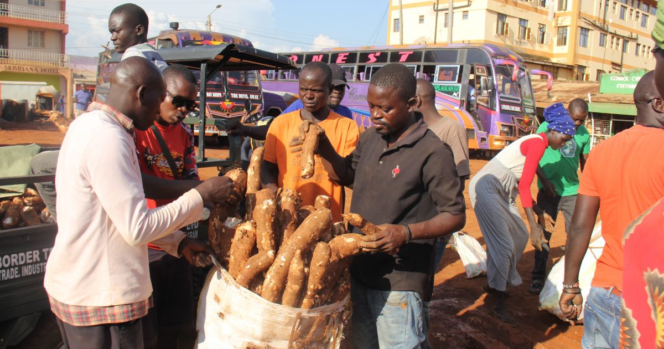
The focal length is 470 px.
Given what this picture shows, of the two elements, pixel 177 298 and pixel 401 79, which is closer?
pixel 401 79

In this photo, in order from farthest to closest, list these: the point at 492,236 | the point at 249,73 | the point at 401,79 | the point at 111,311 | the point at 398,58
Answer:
the point at 398,58 > the point at 249,73 > the point at 492,236 > the point at 401,79 > the point at 111,311

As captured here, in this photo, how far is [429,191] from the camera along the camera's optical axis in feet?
6.77

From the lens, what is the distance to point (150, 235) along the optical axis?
173 centimetres

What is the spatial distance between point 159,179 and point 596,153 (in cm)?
208

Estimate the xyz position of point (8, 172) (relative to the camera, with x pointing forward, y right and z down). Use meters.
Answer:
(3.21, -2.21, -0.02)

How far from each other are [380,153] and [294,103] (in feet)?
6.22

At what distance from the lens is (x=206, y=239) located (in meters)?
3.42

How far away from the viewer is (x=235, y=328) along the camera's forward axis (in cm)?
195

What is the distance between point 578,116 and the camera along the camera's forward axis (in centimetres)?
511

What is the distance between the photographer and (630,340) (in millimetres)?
1119

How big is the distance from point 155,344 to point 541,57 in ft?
131

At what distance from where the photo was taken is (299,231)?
2.01 meters

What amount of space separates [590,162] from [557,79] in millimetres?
31038

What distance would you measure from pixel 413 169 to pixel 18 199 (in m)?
2.59

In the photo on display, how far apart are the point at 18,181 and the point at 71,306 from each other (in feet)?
3.33

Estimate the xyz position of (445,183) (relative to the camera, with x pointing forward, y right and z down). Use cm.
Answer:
(200, 48, 4)

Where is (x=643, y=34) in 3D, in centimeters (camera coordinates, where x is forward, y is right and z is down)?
(4588, 3040, -1370)

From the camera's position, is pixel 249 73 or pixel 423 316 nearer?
pixel 423 316

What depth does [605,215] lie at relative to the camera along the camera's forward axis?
2.20 m

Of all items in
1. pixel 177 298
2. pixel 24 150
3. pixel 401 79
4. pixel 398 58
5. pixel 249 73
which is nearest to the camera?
pixel 401 79

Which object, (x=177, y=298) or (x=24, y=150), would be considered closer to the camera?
(x=177, y=298)

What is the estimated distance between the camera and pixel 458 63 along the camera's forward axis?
1488 centimetres
